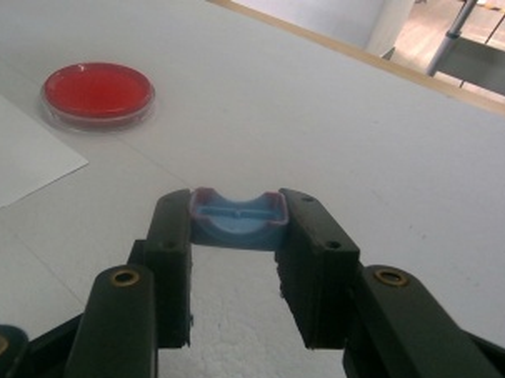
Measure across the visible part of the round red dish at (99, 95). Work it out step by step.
Real size ~ 7.3 cm
Edge pixels: (44, 95), (152, 95)
Size in pixels = 152 - 44 = 108 px
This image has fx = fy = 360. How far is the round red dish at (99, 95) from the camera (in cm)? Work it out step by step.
Distance = focal length * real size / size in pixels = 360 * 7.3 / 108 = 24.3 cm
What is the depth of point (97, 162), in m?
0.225
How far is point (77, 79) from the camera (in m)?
0.269
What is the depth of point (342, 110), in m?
0.312
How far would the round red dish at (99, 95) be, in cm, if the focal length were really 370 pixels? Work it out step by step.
Distance = focal length * real size / size in pixels = 370 * 7.3 / 108 = 25.0 cm
